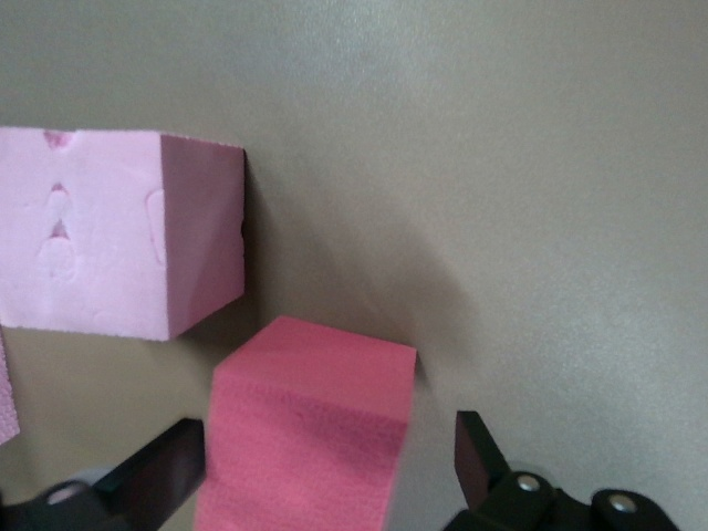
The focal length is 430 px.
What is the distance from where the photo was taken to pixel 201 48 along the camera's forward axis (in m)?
0.171

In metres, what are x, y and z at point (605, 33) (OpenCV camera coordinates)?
(0.088, -0.084, 0.150)

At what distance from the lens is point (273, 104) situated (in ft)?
0.562

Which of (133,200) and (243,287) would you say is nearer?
(133,200)

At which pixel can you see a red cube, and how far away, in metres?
(310,430), 0.126 metres

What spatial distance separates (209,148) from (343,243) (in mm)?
62

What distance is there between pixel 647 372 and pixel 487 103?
0.402 ft

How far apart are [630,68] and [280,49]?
0.423 feet

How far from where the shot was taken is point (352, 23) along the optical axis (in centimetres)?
16.2

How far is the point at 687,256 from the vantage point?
0.159 meters

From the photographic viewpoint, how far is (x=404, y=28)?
15.9cm

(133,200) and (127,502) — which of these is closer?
(127,502)

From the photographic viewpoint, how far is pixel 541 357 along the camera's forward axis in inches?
6.81

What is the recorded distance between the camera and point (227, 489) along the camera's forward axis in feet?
0.437

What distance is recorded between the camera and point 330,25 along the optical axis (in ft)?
0.535

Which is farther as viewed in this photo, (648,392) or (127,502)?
(648,392)

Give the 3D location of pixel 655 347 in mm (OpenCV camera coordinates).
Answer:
(116, 30, 166)

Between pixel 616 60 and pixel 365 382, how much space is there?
143 millimetres
